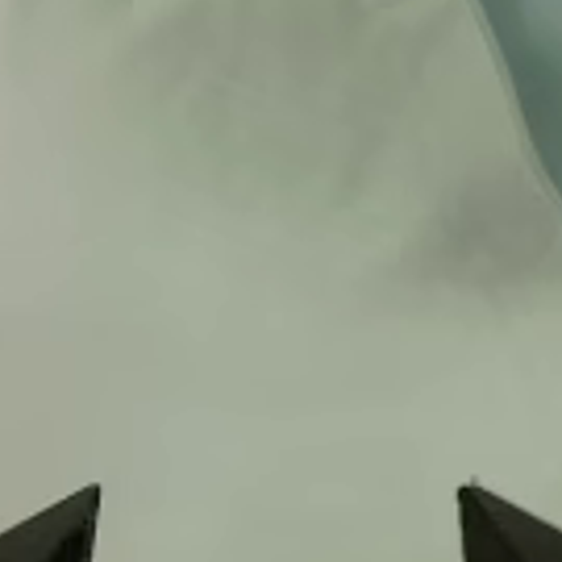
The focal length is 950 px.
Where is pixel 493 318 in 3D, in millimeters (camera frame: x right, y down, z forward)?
(48, 9, 218)

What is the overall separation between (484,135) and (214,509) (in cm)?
13.5

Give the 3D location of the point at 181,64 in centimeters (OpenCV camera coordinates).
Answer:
(-2.5, -5.5, 24.4)

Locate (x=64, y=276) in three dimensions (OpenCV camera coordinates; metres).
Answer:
(-0.064, -0.001, 0.283)

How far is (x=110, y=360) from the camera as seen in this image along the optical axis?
0.927ft

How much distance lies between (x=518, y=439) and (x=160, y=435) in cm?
10.8

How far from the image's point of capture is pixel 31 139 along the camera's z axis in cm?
27.6

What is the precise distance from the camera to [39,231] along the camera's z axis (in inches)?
11.17

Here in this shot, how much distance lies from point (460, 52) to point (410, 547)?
124 mm

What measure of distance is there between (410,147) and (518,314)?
0.04 meters

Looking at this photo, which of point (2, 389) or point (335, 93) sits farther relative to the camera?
point (2, 389)

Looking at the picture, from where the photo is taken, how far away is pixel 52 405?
30.0cm

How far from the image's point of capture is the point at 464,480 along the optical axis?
0.758 ft

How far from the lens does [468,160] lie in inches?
8.33

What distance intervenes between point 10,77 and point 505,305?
0.506 feet

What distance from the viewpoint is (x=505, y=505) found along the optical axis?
18.1cm

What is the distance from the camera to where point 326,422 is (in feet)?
0.81

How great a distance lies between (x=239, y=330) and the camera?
0.838ft

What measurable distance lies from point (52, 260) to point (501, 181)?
139mm

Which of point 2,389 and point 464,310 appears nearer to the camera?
point 464,310
